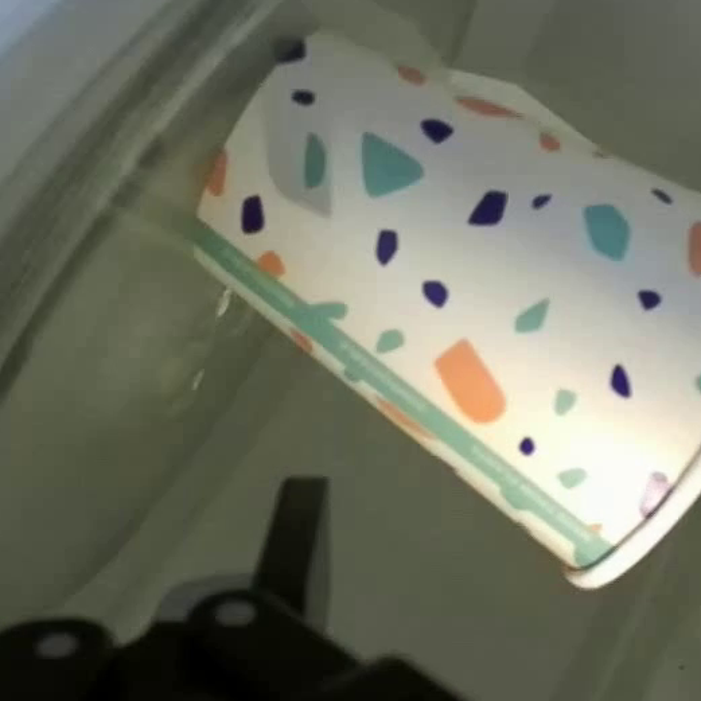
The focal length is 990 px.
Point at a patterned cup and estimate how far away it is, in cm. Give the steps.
Location: (550, 307)
Edge pixels: (405, 429), (571, 135)
Size in the image = √((571 - 405)² + (429 - 135)²) = 338 px
Real size ≈ 6.9 cm
Depth = focal length · real size / size in the image = 990 · 6.9 / 338 = 20.2 cm
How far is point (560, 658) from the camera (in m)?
0.445
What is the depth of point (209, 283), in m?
0.250
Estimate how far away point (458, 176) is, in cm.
19.0
